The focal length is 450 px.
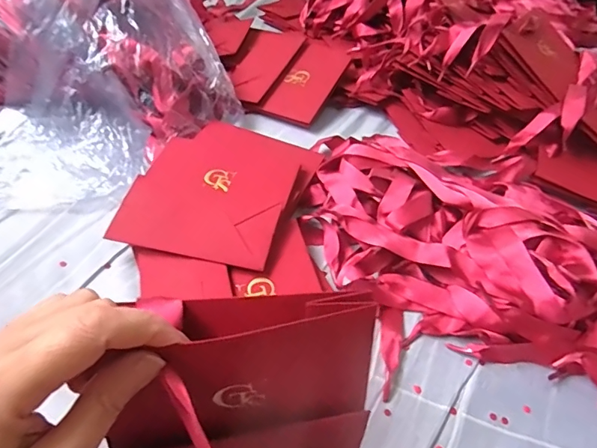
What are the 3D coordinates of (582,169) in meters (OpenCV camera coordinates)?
(0.312, -0.060, 0.480)

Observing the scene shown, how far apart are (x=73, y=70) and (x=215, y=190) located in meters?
0.204

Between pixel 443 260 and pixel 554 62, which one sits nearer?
pixel 443 260

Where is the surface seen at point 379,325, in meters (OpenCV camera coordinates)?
(0.065, 0.081, 0.360)

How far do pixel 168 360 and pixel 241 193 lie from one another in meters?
0.240

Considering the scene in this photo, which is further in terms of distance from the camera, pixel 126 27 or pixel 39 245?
pixel 126 27

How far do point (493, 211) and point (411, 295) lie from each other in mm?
108

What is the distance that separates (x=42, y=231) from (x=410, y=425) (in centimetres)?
35.9

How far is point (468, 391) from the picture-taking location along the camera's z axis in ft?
1.094

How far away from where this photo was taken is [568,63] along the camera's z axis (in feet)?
1.783

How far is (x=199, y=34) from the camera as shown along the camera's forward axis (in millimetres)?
566

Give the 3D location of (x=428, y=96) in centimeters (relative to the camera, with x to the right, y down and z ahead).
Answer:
(17.1, -16.7, 58.4)

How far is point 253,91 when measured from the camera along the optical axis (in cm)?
58.2

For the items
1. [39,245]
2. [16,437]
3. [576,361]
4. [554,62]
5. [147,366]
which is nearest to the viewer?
[16,437]

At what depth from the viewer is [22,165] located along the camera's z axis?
490 millimetres

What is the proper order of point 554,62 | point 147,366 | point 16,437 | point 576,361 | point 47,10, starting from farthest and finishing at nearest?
1. point 554,62
2. point 47,10
3. point 576,361
4. point 147,366
5. point 16,437

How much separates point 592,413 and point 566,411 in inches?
0.75

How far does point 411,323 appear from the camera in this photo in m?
0.374

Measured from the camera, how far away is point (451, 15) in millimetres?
547

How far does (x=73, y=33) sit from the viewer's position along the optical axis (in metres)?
0.472

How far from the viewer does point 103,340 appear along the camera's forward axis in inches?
7.08

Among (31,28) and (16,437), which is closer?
(16,437)

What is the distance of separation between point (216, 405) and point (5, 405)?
0.095 meters
